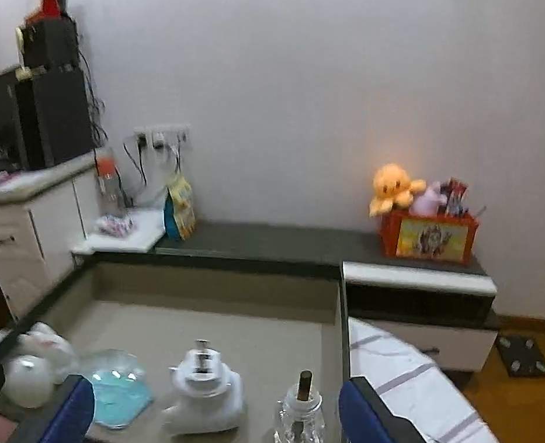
Prompt: How far back from the lens is the orange toy box at (431, 236)?
(A) 110.4 cm
(B) 37.3 cm
(C) 76.9 cm
(D) 53.6 cm
Response: A

Prompt: Compute the depth of pixel (43, 199) in camera coordinates.
(A) 209.4 cm
(B) 97.0 cm
Response: B

Prompt: Nearer to camera: pixel (106, 65), or pixel (68, 292)?
(A) pixel (68, 292)
(B) pixel (106, 65)
Response: A

Prompt: What's the camera depth reading for pixel (45, 272)?
(A) 22.9 cm
(B) 97.7 cm
(C) 37.1 cm
(D) 60.2 cm
Response: B

Prompt: depth from camera for pixel (138, 397)
(A) 44.2 cm
(B) 23.6 cm
Response: B

Prompt: Q: distance between pixel (106, 65) and the orange toy box at (431, 236)?
(A) 134.1 cm
(B) 619.3 cm
(C) 288.2 cm
Response: A

Prompt: Is pixel (187, 360) less than 12 cm away from where the picture was taken?
(A) No
(B) Yes
Response: A

